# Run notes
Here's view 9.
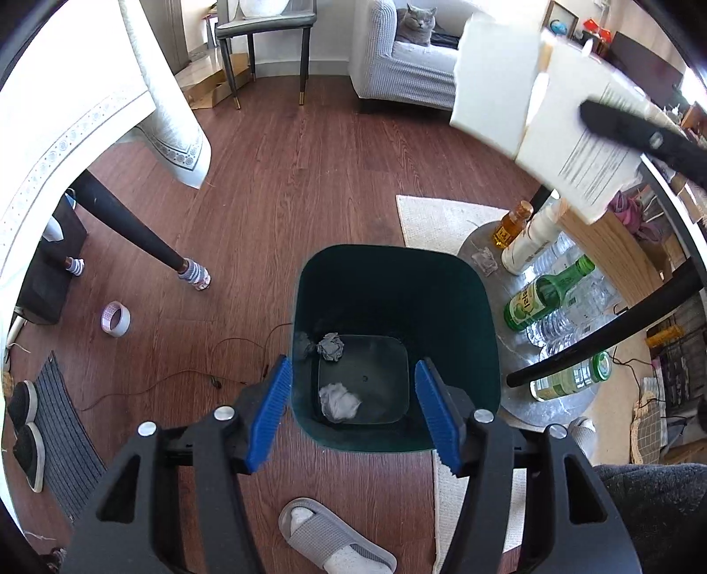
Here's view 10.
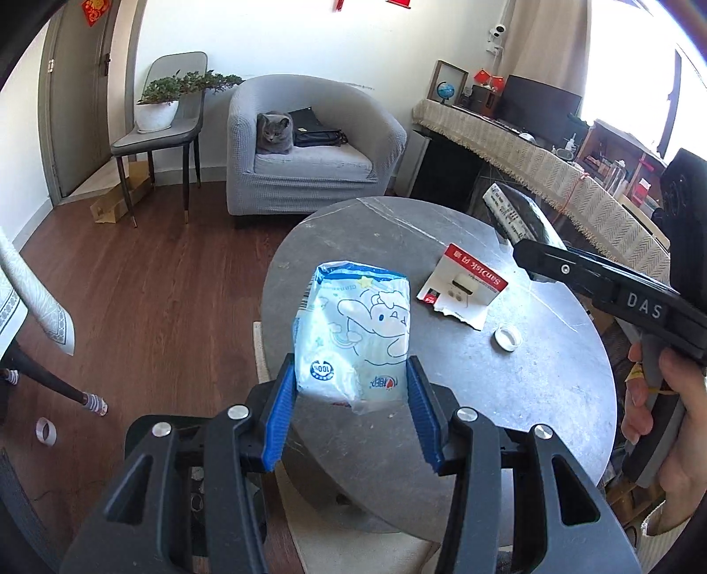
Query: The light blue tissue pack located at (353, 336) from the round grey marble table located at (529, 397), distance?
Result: roughly 0.197 meters
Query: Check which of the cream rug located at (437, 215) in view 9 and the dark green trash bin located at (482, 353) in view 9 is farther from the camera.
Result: That's the cream rug.
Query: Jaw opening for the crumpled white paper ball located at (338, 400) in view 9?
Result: The crumpled white paper ball located at (338, 400) in view 9: about 0.073 meters.
